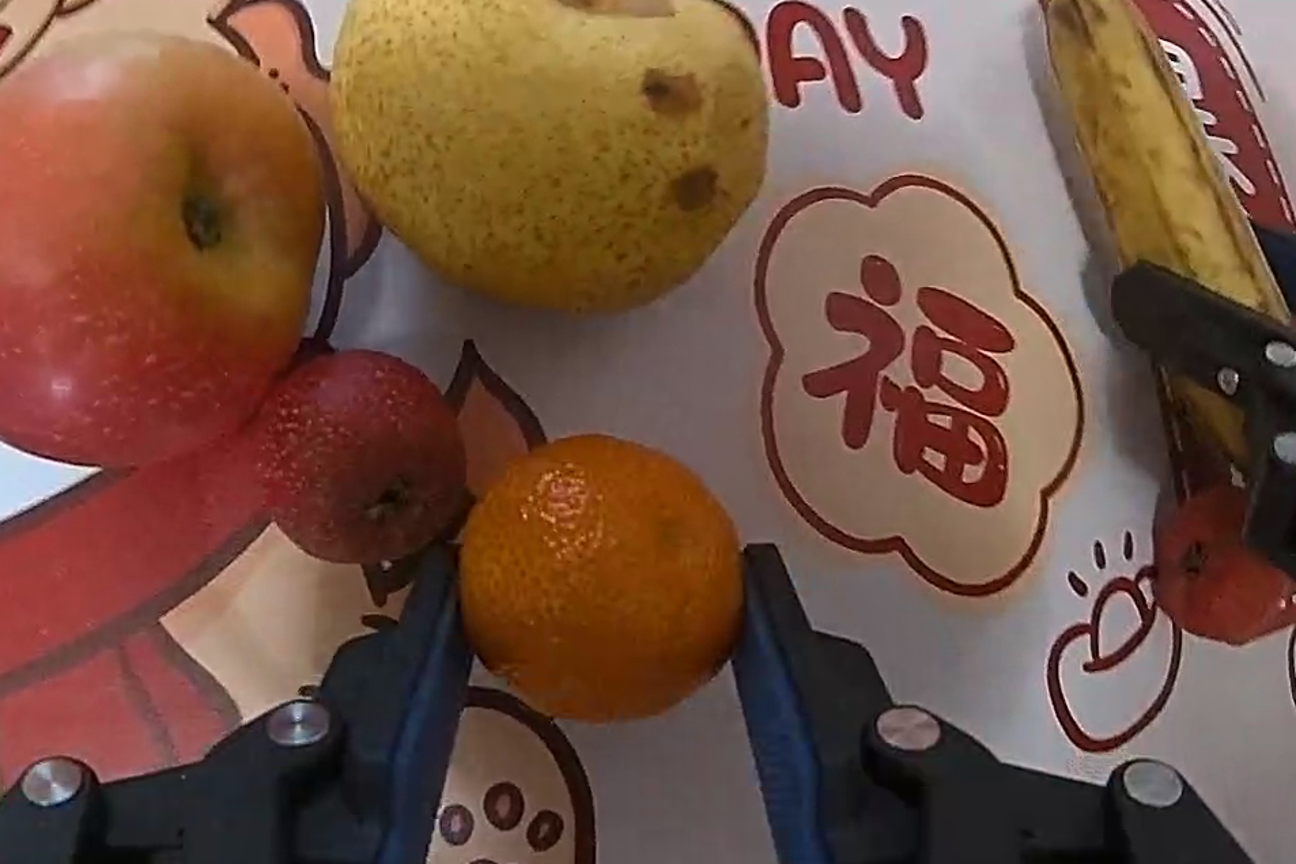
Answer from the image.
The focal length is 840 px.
After rotating the image 180 degrees, would the small orange fruit @ (x=597, y=557) be shown higher than the banana?
(A) yes
(B) no
(A) yes
When the small orange fruit @ (x=597, y=557) is pulled away from the banana, which side of the small orange fruit @ (x=597, y=557) goes last, left or right?
(A) right
(B) left
(A) right
From the camera's view, which side of the yellow pear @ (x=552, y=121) should you push, right or left, to slide it toward the banana?
(A) left
(B) right
(A) left
